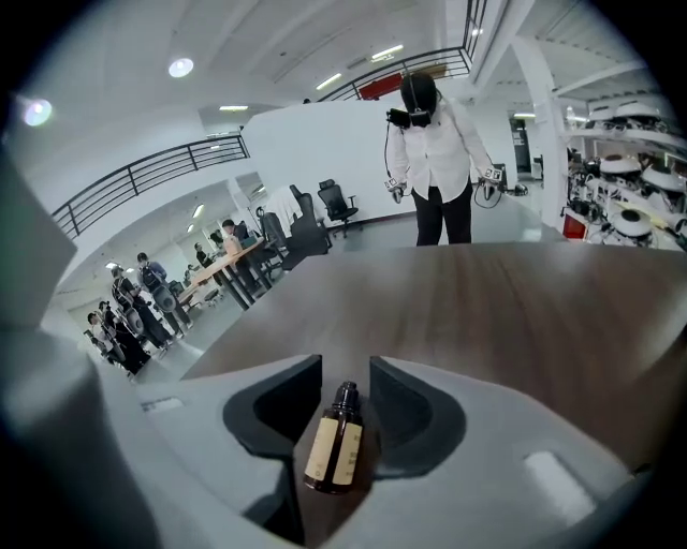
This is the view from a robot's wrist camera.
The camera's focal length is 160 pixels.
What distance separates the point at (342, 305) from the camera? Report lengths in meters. 0.245 meters
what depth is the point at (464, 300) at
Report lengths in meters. 0.172 meters
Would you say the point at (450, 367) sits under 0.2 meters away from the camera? Yes
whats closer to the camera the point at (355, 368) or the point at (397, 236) The point at (355, 368)
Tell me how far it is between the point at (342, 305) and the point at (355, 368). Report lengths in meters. 0.107 meters
